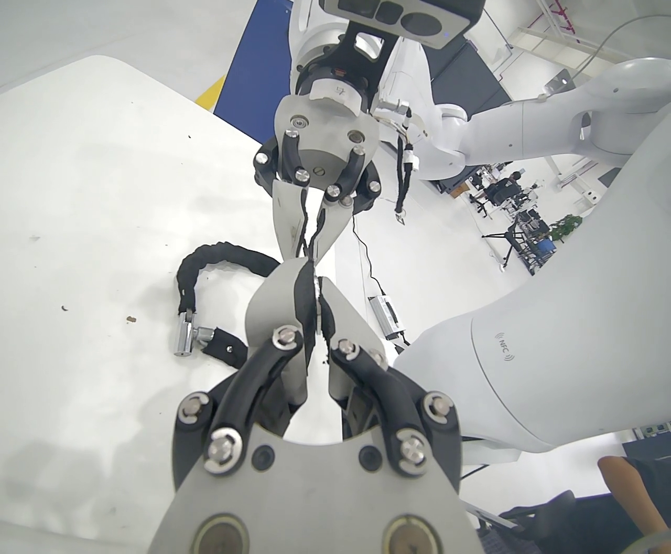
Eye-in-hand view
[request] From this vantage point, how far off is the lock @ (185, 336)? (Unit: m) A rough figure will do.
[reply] The lock @ (185, 336) sits about 0.28 m away.
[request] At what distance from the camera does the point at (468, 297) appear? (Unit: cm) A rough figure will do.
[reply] Maybe 258 cm.
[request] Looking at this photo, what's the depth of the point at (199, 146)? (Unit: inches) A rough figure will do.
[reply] 19 in from the camera.
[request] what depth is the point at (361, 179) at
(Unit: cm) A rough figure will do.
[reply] 17 cm or so.
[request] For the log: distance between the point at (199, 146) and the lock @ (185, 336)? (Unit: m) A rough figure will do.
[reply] It comes to 0.40 m.
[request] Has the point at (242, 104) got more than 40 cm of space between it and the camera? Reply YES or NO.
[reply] YES
